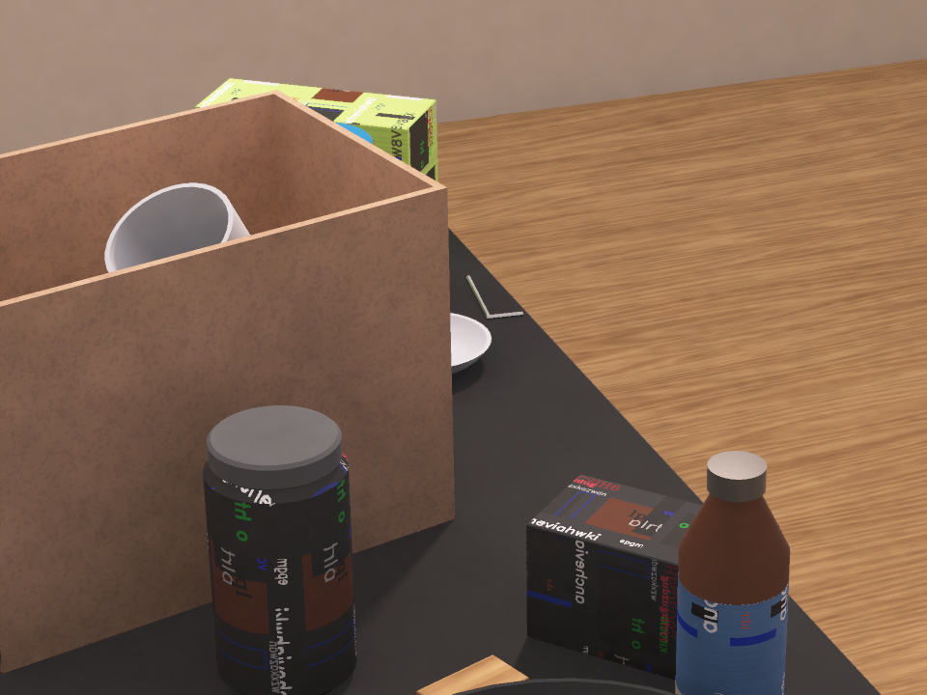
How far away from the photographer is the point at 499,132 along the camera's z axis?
4.122 metres

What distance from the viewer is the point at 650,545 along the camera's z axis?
4.487 feet

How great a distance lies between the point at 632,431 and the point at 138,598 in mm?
373

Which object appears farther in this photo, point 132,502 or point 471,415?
point 471,415

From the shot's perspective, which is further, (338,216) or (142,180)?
(142,180)

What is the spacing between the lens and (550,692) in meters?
1.302

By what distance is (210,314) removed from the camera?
139.0 centimetres

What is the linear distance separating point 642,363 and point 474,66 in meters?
0.952

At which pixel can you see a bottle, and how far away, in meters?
(733,587), 1.266 meters

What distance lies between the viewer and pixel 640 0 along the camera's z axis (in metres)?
4.186

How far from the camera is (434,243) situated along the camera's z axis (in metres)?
1.458

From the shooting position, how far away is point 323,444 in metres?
1.322

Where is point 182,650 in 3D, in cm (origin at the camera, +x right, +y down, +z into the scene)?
(-15.9, 17.1, 141.9)

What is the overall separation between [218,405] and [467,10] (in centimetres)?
274.8

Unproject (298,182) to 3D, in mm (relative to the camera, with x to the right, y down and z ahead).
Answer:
(-104, -104, 1596)

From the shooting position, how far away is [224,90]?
1.948 metres

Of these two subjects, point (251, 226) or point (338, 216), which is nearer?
point (338, 216)
